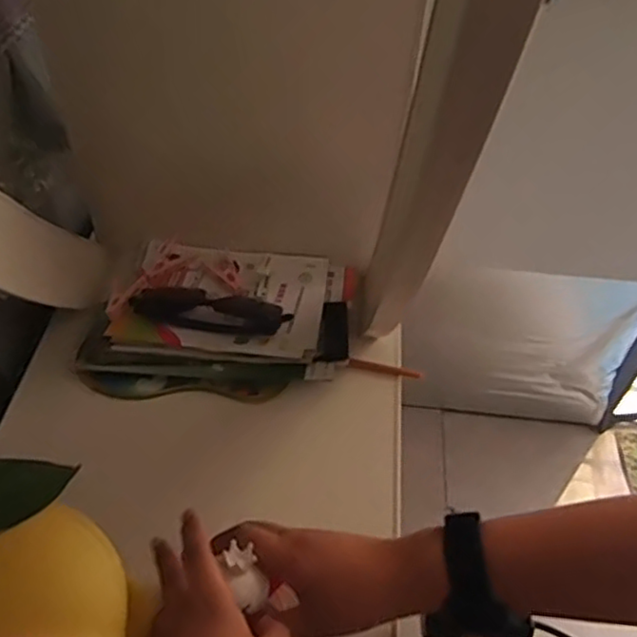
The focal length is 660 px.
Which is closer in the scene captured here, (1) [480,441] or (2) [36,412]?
(2) [36,412]

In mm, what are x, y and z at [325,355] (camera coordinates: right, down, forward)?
(6, 33, 590)

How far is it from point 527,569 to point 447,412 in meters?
1.077

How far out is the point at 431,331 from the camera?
1.374 m

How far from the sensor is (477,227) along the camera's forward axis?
1.230 meters

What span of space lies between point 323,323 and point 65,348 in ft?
0.765

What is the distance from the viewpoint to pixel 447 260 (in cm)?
127.5

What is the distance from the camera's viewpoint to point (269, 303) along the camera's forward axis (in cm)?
62.5

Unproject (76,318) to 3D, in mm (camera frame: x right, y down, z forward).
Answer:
(-220, 0, 604)

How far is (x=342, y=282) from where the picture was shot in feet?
2.171

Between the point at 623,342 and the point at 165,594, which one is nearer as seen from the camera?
the point at 165,594

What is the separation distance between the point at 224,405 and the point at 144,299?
0.130 meters

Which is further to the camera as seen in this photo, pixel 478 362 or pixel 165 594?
pixel 478 362

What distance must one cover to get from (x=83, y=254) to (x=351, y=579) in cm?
36.2

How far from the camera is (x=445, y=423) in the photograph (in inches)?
56.32

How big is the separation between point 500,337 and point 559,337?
11.2 cm

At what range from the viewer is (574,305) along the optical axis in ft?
4.107

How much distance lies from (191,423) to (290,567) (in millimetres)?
190

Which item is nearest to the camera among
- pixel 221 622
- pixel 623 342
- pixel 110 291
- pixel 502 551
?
pixel 221 622

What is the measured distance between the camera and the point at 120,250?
2.221 ft

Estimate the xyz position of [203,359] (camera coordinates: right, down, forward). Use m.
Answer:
(-0.101, 0.037, 0.587)

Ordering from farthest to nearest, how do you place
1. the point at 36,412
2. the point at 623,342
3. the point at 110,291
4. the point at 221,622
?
the point at 623,342 > the point at 110,291 > the point at 36,412 > the point at 221,622

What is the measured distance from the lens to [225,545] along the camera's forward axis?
414 millimetres
